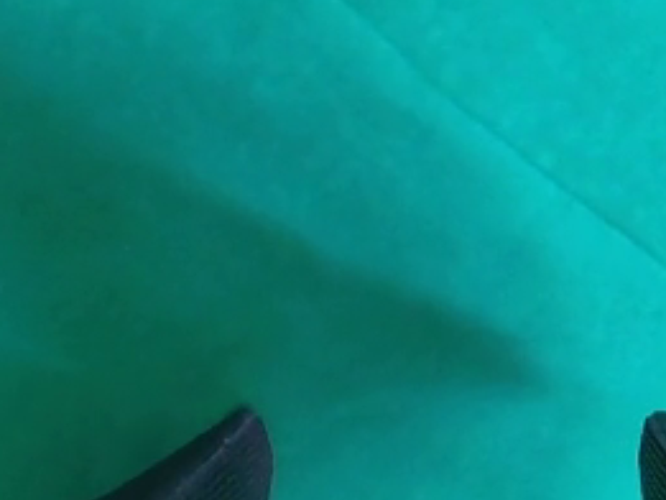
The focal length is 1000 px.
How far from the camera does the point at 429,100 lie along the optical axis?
15.1 cm

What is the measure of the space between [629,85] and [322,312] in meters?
0.063

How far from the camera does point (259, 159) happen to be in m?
0.145

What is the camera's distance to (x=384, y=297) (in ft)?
0.511

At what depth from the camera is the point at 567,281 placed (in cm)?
16.6

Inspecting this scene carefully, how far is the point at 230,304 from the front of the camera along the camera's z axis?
14.9cm

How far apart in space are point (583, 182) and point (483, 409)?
0.136 ft

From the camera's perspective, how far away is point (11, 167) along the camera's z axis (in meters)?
0.136

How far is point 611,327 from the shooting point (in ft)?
0.559

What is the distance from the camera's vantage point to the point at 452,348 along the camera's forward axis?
0.529ft

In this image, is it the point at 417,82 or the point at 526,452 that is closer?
the point at 417,82

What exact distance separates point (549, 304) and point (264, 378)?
1.94 inches

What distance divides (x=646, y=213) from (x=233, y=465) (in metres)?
0.084

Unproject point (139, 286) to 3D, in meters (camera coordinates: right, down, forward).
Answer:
(-0.026, 0.005, 0.144)

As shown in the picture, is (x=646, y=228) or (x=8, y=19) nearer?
(x=8, y=19)

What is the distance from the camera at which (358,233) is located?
0.152m

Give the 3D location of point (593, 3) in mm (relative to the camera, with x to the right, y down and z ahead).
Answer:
(41, -39, 157)

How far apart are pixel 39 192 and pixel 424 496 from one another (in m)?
0.077

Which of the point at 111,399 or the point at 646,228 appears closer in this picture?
the point at 111,399

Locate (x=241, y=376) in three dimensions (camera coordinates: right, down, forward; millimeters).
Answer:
(-13, 19, 151)

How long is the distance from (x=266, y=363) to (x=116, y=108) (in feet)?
0.139
